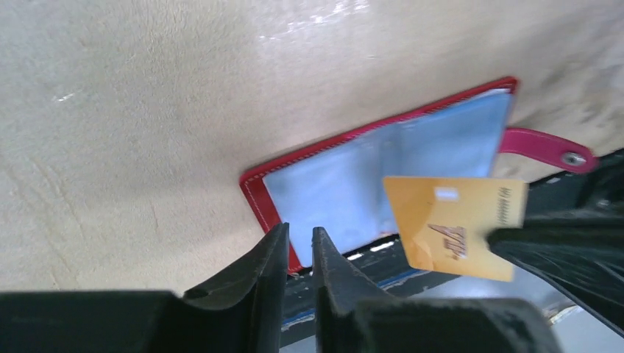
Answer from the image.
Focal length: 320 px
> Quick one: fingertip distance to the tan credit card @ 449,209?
About 6.8 cm
